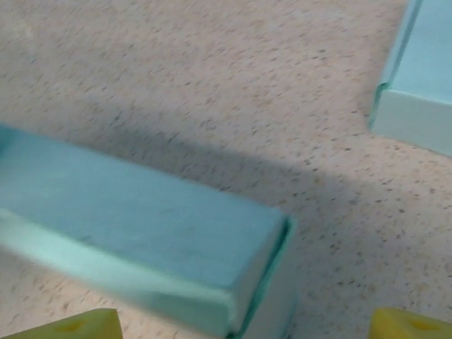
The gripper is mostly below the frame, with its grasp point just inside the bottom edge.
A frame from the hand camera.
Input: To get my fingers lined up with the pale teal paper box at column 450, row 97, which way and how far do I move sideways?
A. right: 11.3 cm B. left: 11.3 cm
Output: A
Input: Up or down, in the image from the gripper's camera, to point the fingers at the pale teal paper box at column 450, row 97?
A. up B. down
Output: A
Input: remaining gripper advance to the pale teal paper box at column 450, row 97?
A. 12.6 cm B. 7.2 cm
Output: A
